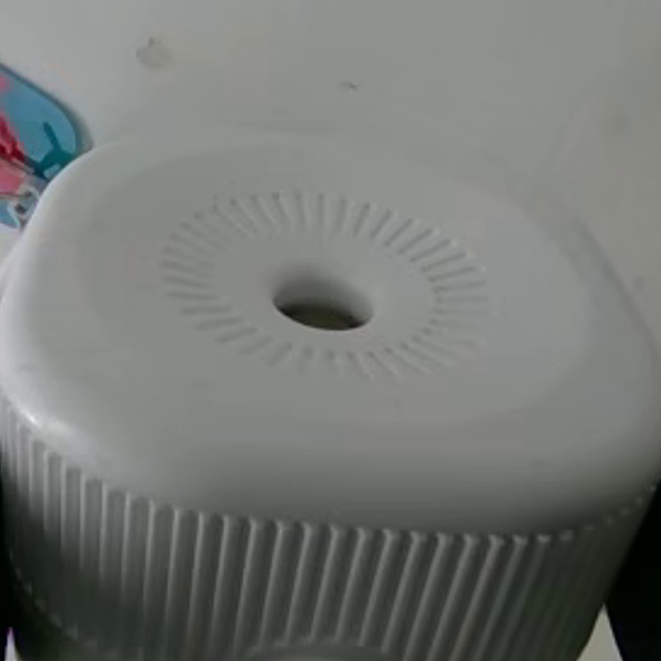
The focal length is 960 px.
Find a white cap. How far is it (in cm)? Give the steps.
Pixel: (341, 411)
Edges: (6, 472), (659, 472)
Span in the image = 659 - 6 = 653 px
Actual span: about 5.0 cm
Depth = focal length * actual span / span in the image = 960 * 5.0 / 653 = 7.4 cm
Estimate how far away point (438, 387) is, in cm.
7.2
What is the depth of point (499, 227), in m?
0.095
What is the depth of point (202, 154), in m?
0.100
